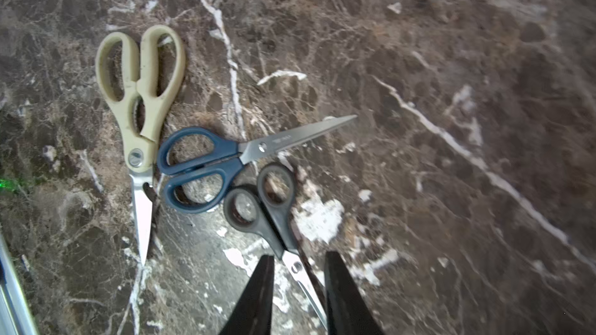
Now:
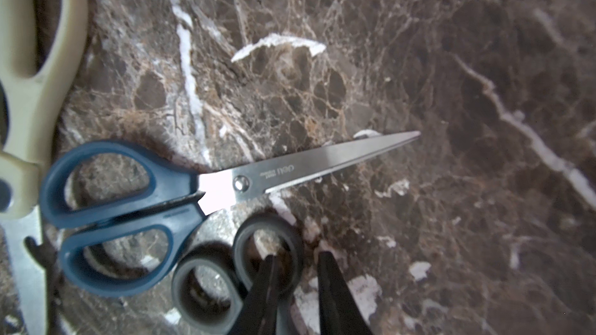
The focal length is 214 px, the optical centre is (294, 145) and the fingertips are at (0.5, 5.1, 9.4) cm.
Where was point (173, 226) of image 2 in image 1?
[226, 171]
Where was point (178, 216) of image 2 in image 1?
[228, 165]
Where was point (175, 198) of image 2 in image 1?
[227, 156]
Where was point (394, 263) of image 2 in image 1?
[350, 191]
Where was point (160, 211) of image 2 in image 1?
[219, 163]
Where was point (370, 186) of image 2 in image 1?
[333, 147]
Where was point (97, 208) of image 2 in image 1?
[186, 162]
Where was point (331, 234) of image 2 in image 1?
[313, 176]
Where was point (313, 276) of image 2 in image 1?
[303, 201]
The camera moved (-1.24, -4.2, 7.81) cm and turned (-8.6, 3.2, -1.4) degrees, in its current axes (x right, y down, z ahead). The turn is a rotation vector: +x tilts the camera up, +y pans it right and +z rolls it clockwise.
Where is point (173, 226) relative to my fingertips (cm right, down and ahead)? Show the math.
Same point in image 1: (226, 171)
Lens distortion: small
With the camera's turn undone = (226, 171) rotated by (8.6, -3.2, 1.4) degrees = (213, 137)
Disparity in y = 137 - 226 = -89 px
Pixels from centre = 137 - 145 = -8 px
Depth = (focal length * move down - pixels from centre * move ahead) / disparity = (214 * (-4.2) - (-8) * 7.81) / (-89) = (-898.8 - (-62.48)) / (-89) = -836.32 / (-89) = 9.4 cm
Right of the camera ~ -5.3 cm
Down from the camera ~ 3.3 cm
From the fingertips = (right, down, depth) - fingertips = (-5.3, 3.3, 9.4) - (0.5, 5.1, 9.4) = (-5.8, -1.8, 0.0) cm
Is that point where the fingertips would close? no
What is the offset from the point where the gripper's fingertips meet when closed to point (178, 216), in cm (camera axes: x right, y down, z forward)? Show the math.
Same point in image 1: (228, 165)
Lens distortion: small
With the camera's turn undone = (228, 165) rotated by (8.6, -3.2, 1.4) degrees = (215, 131)
Disparity in y = 131 - 216 = -85 px
Pixels from centre = 131 - 145 = -14 px
Depth = (focal length * move down - pixels from centre * move ahead) / disparity = (214 * (-4.2) - (-14) * 7.81) / (-85) = (-898.8 - (-109.34)) / (-85) = -789.46 / (-85) = 9.3 cm
Right of the camera ~ -5.1 cm
Down from the camera ~ 2.9 cm
From the fingertips = (right, down, depth) - fingertips = (-5.1, 2.9, 9.3) - (0.5, 5.1, 9.4) = (-5.6, -2.2, -0.1) cm
Is that point where the fingertips would close? no
